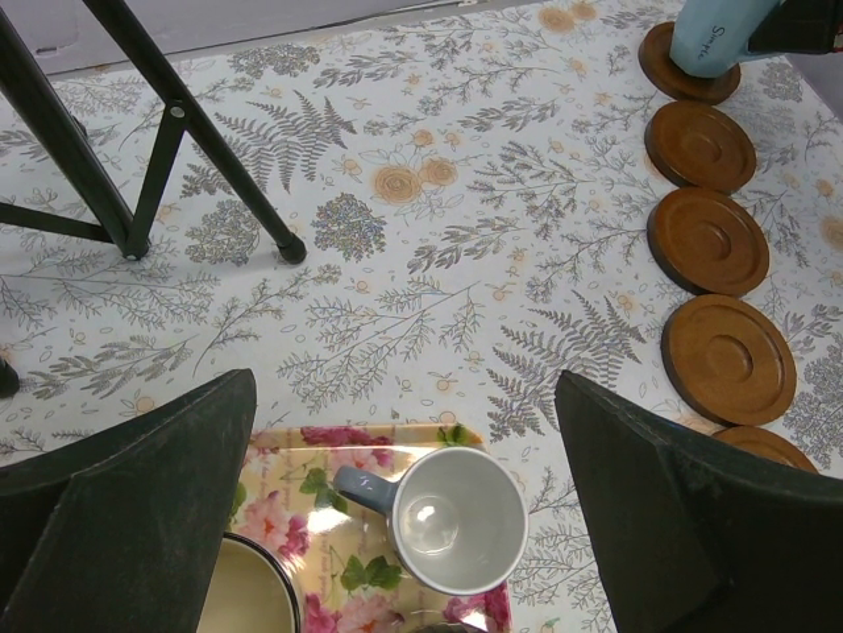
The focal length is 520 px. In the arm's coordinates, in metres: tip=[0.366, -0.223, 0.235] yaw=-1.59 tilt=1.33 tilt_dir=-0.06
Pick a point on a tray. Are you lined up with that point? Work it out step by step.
Tray: pixel (287, 508)
Where the gripper would land, going straight down: (364, 468)
Offset right in the image ≈ -0.041 m
Offset up in the image ≈ -0.014 m
Image right, in the arm's axes = (cos(yaw), sin(yaw)) = (cos(-1.59), sin(-1.59)) = (-0.019, -1.000)
Image up, in the arm's axes = (-sin(yaw), cos(yaw)) = (1.000, -0.019)
Move = offset right * image right + offset up * image up = -0.041 * (-0.019, -1.000) + (-0.014) * (1.000, -0.019) = (-0.013, 0.041) m
New position = tip + move = (0.366, -0.223) + (-0.013, 0.041) = (0.353, -0.182) m
Length of the move = sqrt((-0.013)^2 + 0.041^2) = 0.043 m
Lined up (within 0.02 m)? 0.043 >= 0.02, so no
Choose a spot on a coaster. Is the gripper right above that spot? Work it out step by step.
Coaster: pixel (727, 356)
Where the gripper would land, going straight down: (364, 468)
Offset right in the image ≈ 0.292 m
Offset up in the image ≈ 0.106 m
Image right, in the arm's axes = (cos(yaw), sin(yaw)) = (cos(-1.59), sin(-1.59)) = (-0.019, -1.000)
Image up, in the arm's axes = (-sin(yaw), cos(yaw)) = (1.000, -0.019)
Move = offset right * image right + offset up * image up = 0.292 * (-0.019, -1.000) + 0.106 * (1.000, -0.019) = (0.100, -0.294) m
New position = tip + move = (0.366, -0.223) + (0.100, -0.294) = (0.466, -0.517) m
Length of the move = sqrt(0.100^2 + (-0.294)^2) = 0.311 m
Lined up (within 0.02 m)? 0.311 >= 0.02, so no
